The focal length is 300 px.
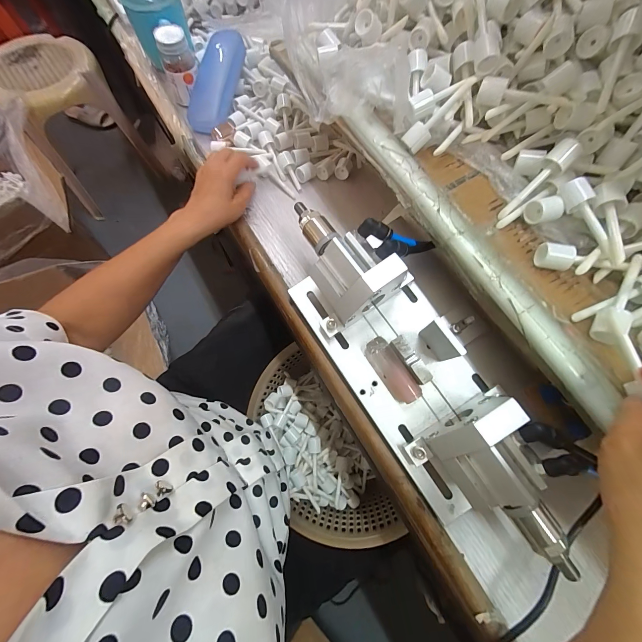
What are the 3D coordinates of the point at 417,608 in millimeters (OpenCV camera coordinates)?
(256, 767, 791)

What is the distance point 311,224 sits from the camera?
1.011 ft

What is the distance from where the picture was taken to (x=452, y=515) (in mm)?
275

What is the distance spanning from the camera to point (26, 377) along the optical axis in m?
0.189

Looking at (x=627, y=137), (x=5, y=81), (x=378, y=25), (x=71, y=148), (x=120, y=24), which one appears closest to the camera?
(x=627, y=137)

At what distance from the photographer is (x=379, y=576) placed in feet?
2.545

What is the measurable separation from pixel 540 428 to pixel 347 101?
34.3cm

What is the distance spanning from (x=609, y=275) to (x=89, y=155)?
1.906 meters

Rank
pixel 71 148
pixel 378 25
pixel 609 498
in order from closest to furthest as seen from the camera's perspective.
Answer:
1. pixel 609 498
2. pixel 378 25
3. pixel 71 148

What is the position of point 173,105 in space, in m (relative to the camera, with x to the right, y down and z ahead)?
(-0.227, -0.333, 0.459)

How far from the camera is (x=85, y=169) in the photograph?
138.1 centimetres

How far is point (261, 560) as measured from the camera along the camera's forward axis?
20.6cm

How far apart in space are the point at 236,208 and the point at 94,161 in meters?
1.537

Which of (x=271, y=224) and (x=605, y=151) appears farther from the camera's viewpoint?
(x=271, y=224)

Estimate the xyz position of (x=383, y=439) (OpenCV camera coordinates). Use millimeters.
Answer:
(63, 119, 298)

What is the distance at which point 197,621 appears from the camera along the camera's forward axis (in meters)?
0.160

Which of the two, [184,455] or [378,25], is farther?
[378,25]

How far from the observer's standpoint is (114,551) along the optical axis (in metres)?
0.145

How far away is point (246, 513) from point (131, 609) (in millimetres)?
97

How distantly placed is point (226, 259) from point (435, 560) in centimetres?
107.7

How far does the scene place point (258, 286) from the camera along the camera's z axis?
1.169 meters

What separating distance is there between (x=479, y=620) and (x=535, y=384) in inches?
8.27

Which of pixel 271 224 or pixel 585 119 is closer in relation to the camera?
pixel 585 119
